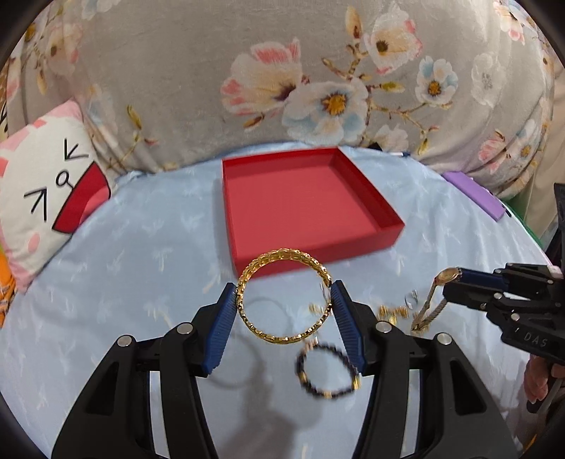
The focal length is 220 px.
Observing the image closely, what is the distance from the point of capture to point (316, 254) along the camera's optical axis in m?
0.265

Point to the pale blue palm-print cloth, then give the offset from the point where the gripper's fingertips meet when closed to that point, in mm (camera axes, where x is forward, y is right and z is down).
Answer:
(134, 268), offset (139, -225, 25)

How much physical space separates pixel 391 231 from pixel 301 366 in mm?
209

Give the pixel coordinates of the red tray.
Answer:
[388,215]

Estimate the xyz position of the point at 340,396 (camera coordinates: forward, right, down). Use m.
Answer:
(0.160, 0.056, 0.163)

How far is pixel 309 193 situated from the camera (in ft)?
1.311

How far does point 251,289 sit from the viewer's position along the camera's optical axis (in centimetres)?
26.0

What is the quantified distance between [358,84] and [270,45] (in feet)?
0.747

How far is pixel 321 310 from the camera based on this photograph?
0.782ft

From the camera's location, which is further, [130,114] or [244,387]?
[130,114]

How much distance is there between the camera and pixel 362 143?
22.13 inches

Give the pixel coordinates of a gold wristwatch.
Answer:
[433, 300]

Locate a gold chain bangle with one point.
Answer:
(284, 296)

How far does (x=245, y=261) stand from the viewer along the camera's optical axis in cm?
23.9

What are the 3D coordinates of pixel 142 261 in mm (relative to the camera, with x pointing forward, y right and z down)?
(281, -216, 50)

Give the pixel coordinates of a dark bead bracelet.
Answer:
(328, 370)

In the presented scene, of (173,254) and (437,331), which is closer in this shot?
(437,331)

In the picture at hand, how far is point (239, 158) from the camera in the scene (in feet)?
1.309

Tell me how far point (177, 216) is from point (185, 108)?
255mm

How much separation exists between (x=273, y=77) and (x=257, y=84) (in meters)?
0.037

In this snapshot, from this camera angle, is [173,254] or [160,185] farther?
[160,185]

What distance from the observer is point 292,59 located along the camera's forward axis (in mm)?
354
